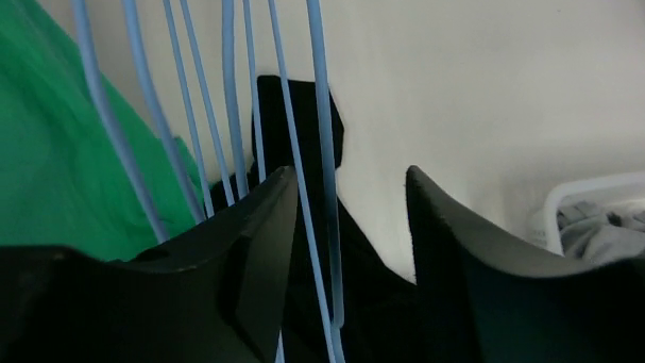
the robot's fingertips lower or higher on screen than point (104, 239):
Higher
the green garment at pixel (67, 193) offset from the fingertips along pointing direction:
7.3 cm
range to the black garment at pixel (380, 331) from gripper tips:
38.9 cm
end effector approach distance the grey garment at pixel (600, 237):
11.7 cm
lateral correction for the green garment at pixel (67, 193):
Left
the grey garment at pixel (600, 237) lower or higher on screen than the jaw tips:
Lower
